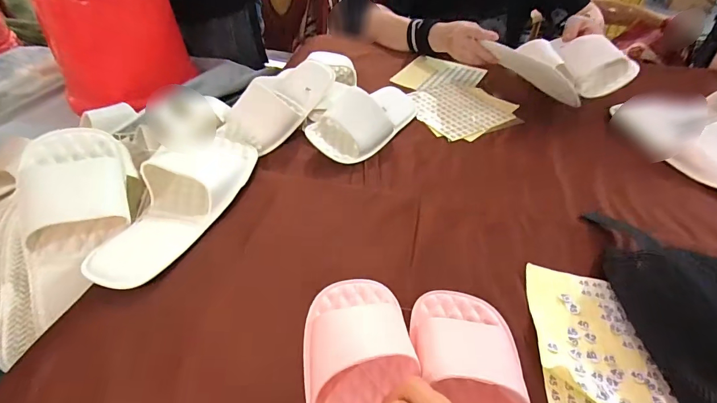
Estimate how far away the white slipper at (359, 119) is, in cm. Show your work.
Opposite edges: (391, 86), (323, 154)
Real size across the line of sight ≈ 16.1 cm
Size in the image = sqrt((391 - 323)^2 + (154 - 86)^2) = 96 px
Focal length ≈ 400 px
Distance = focal length * real size / size in the image = 400 * 16.1 / 96 = 67.1 cm
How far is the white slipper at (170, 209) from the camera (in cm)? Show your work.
Opposite edges: (226, 138), (101, 285)
Real size across the line of sight ≈ 24.7 cm
Size in the image = sqrt((226 - 101)^2 + (285 - 138)^2) = 193 px
Distance = focal length * real size / size in the image = 400 * 24.7 / 193 = 51.2 cm
